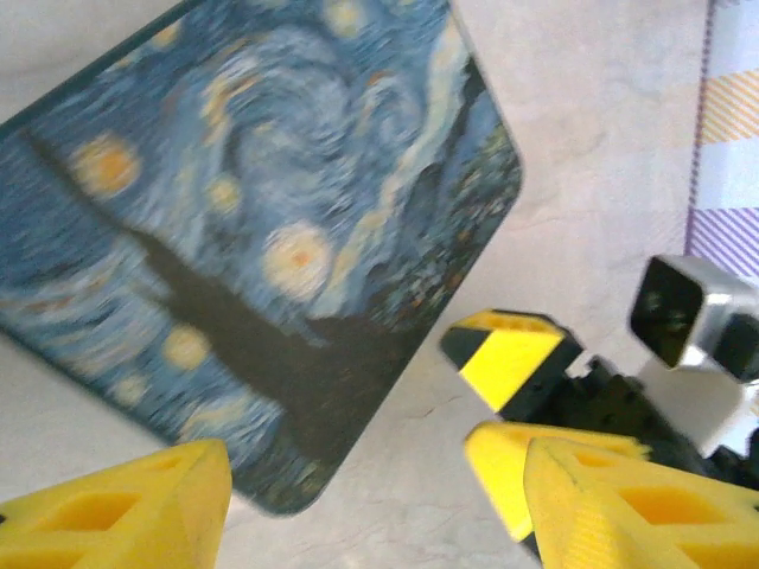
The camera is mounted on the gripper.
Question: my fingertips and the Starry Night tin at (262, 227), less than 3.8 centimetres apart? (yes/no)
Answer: No.

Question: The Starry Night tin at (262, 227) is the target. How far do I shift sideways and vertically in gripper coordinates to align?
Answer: Left 3.1 centimetres and up 3.0 centimetres.

